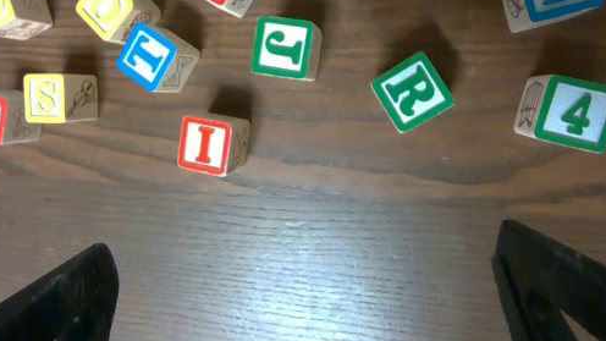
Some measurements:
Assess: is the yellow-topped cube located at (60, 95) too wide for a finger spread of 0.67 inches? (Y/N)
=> Y
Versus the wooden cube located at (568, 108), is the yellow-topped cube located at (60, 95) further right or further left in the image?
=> left
